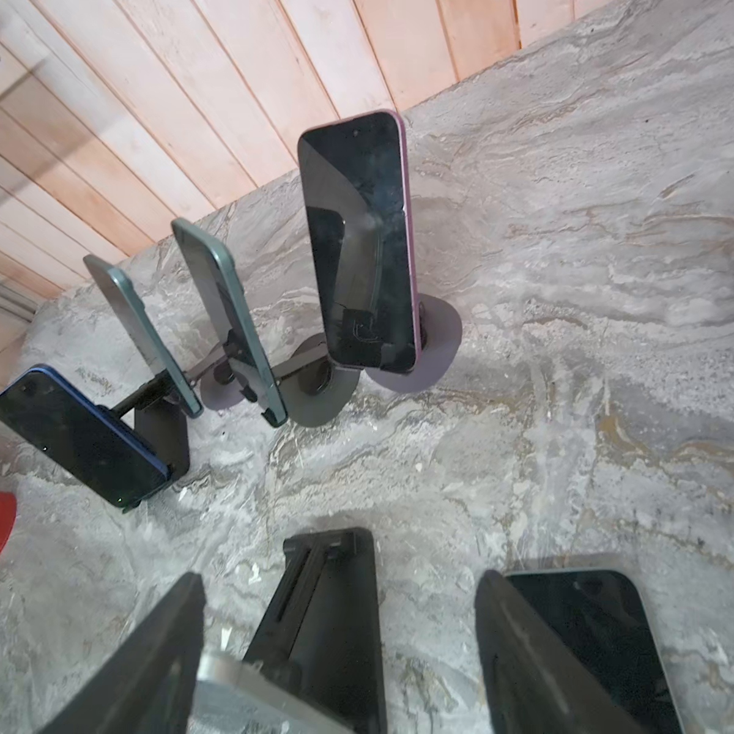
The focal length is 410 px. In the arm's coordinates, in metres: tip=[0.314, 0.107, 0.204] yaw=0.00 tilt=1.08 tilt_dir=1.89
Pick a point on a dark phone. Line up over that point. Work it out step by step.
Dark phone: pixel (352, 154)
Spot straight below the gripper: (498, 602)
Gap right in the picture ≈ -0.012 m
Gap up in the picture ≈ 0.213 m
Picture right, in the arm's axes = (cos(yaw), sin(yaw)) = (cos(0.00), sin(0.00)) = (1.000, 0.000)
Picture up, in the arm's axes = (-sin(yaw), cos(yaw)) = (0.000, 1.000)
Move = gap right · picture right + gap up · picture up = -0.012 · (1.000, 0.000) + 0.213 · (0.000, 1.000) = (-0.012, 0.213) m
Target = tip + move = (0.314, 0.107) + (-0.012, 0.213) = (0.302, 0.320) m
Distance to move = √((-0.012)² + 0.213²) = 0.213 m
Already lined up (within 0.02 m)? 0.213 ≥ 0.02, so no
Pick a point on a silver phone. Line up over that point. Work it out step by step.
Silver phone: pixel (111, 279)
Spot straight below the gripper: (498, 602)
Gap right in the picture ≈ -0.203 m
Gap up in the picture ≈ 0.196 m
Picture right, in the arm's axes = (cos(yaw), sin(yaw)) = (cos(0.00), sin(0.00)) = (1.000, 0.000)
Picture up, in the arm's axes = (-sin(yaw), cos(yaw)) = (0.000, 1.000)
Move = gap right · picture right + gap up · picture up = -0.203 · (1.000, 0.000) + 0.196 · (0.000, 1.000) = (-0.203, 0.196) m
Target = tip + move = (0.314, 0.107) + (-0.203, 0.196) = (0.111, 0.303) m
Distance to move = √((-0.203)² + 0.196²) = 0.282 m
Already lined up (within 0.02 m)? 0.282 ≥ 0.02, so no
